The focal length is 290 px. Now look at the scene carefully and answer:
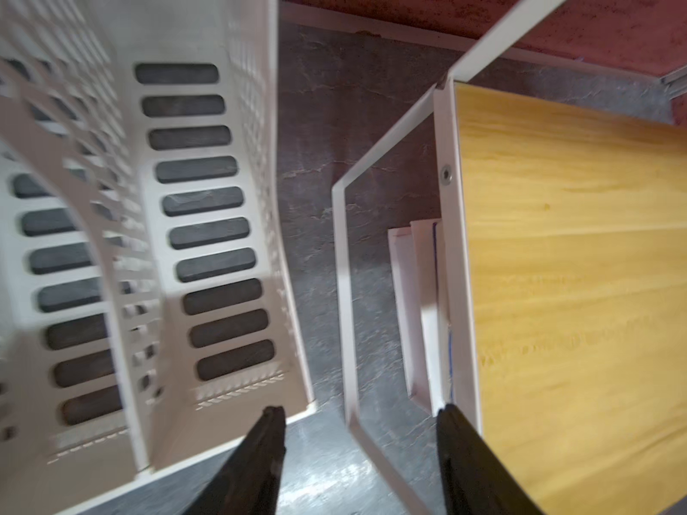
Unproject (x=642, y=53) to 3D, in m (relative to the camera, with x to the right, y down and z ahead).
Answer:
(0.462, -0.294, 0.413)

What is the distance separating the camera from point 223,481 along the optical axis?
0.067 meters

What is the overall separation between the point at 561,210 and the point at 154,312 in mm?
242

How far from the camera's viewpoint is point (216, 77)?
9.55 inches

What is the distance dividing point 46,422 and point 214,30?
0.913 ft

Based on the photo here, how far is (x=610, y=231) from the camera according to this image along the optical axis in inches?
5.45

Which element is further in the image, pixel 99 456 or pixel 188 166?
pixel 188 166

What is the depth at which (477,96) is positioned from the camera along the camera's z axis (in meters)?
0.117

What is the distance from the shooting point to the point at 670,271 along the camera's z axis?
152 mm

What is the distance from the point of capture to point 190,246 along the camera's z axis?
231 mm

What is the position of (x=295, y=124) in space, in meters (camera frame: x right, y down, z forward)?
(-0.042, -0.111, 0.261)

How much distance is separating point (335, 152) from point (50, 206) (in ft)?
0.682

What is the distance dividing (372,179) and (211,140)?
5.56 inches

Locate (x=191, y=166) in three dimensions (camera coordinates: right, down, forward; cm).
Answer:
(-11.8, -6.6, 23.3)

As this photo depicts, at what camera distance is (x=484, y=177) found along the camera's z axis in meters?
0.116

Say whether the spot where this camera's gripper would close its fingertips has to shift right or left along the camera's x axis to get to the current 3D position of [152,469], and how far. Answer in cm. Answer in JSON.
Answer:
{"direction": "left", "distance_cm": 9.5}

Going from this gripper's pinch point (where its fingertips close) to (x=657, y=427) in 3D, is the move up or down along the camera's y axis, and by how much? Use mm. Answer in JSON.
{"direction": "down", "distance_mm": 34}

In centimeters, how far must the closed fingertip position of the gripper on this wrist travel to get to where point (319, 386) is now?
17.0

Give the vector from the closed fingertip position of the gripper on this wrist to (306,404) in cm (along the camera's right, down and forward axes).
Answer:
(-2.6, 2.7, 6.9)

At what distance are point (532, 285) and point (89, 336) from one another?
0.273 metres

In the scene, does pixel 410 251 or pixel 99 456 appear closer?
pixel 99 456

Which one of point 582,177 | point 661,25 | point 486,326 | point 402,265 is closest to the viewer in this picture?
point 486,326

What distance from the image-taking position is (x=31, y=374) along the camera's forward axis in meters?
0.197

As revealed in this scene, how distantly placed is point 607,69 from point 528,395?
1.758 feet

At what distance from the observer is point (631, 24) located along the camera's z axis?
1.162 feet

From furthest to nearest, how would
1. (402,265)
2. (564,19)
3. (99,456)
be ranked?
1. (564,19)
2. (402,265)
3. (99,456)

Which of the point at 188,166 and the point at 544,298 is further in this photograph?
the point at 188,166
